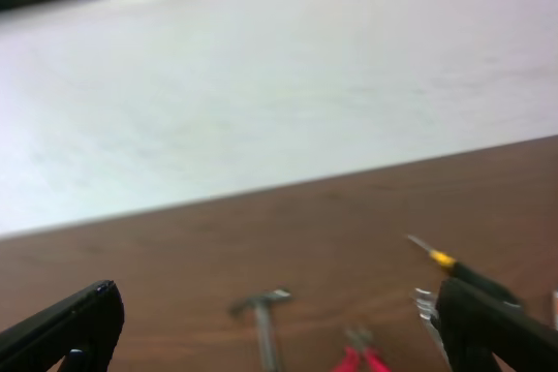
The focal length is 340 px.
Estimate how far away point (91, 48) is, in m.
0.534
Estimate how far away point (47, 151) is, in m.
0.604
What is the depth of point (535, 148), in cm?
58.2
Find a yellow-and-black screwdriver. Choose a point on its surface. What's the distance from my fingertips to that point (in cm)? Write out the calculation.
Where the fingertips would meet: at (272, 307), depth ≈ 9.5 cm
Yellow-and-black screwdriver: at (458, 269), depth ≈ 35.4 cm
Forward = object depth − fingertip depth = 35.4 − 9.5 = 25.9 cm
Right of the fingertips ≈ 19.7 cm
Down from the fingertips ≈ 5.5 cm
Distance = √(forward² + right² + down²) = √(25.9² + 19.7² + 5.5²) = 33.0 cm
